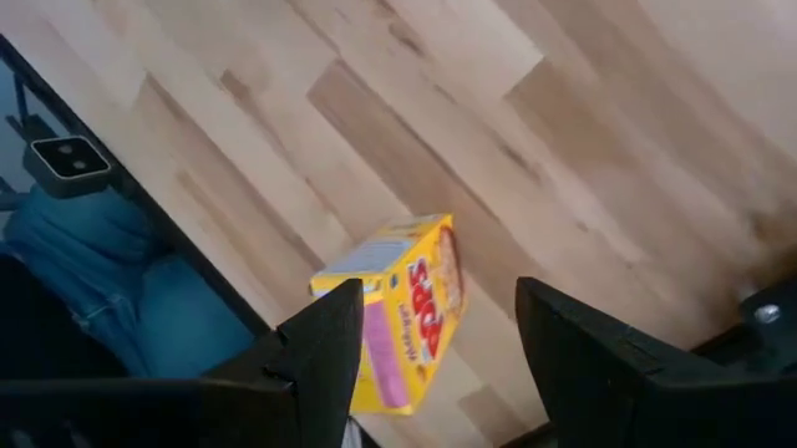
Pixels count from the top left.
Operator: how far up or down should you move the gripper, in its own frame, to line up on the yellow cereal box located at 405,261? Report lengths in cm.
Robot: down 3.4 cm
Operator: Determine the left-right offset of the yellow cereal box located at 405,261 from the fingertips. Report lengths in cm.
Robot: left 1.1 cm
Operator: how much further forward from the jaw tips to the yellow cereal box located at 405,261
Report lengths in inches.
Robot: about 3.5 in
